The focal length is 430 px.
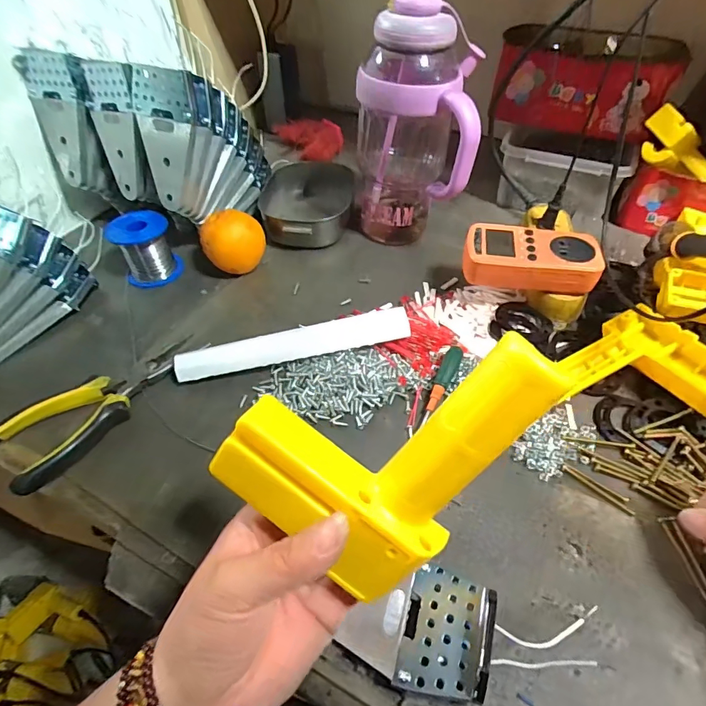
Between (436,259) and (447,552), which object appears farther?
(436,259)

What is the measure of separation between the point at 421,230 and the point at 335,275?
139 millimetres

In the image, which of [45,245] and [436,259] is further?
[436,259]

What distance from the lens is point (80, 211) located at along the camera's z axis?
568mm

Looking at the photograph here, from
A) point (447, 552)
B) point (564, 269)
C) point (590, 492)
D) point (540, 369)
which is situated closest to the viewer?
point (540, 369)

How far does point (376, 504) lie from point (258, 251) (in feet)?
1.27

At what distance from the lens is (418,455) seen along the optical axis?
190mm

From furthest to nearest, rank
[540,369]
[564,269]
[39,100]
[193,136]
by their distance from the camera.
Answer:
[39,100] > [193,136] > [564,269] > [540,369]

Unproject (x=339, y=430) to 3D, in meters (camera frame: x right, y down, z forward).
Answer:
(-0.012, 0.067, 0.368)

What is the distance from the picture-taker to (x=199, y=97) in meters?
0.45

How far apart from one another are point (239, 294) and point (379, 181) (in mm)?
220

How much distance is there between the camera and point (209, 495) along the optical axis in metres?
0.34

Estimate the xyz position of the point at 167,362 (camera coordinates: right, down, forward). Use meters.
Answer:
(-0.180, 0.009, 0.413)

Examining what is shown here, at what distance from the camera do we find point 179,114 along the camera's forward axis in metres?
0.44

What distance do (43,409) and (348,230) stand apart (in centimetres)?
40.0

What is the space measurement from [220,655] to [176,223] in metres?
0.54

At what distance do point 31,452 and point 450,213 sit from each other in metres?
0.56

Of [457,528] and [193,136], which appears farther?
[193,136]

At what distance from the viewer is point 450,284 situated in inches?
19.90

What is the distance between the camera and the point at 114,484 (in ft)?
1.11

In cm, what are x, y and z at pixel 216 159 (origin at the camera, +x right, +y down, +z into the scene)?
(-15.9, -22.4, 49.5)

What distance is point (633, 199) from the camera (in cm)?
54.6

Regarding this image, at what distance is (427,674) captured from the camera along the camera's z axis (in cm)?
24.3
